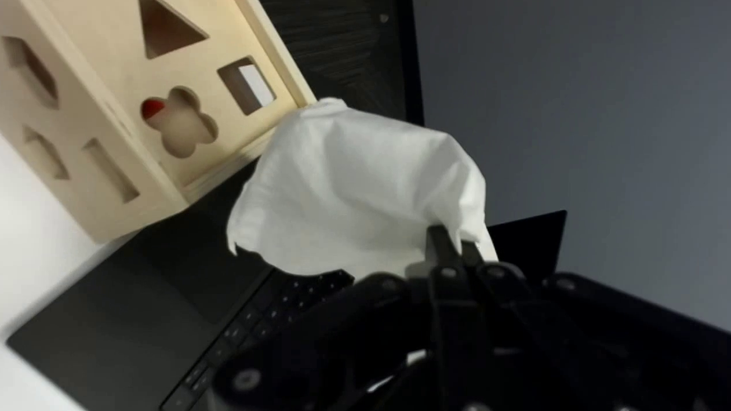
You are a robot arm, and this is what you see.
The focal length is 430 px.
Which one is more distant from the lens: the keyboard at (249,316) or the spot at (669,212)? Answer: spot at (669,212)
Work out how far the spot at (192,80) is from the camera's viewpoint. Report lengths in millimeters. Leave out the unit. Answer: 263
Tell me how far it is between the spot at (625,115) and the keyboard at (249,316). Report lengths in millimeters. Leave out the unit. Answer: 1471
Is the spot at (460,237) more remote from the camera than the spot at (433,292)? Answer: Yes.
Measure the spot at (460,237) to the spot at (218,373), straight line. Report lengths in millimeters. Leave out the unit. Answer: 97
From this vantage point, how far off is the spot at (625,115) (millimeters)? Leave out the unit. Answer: 1415
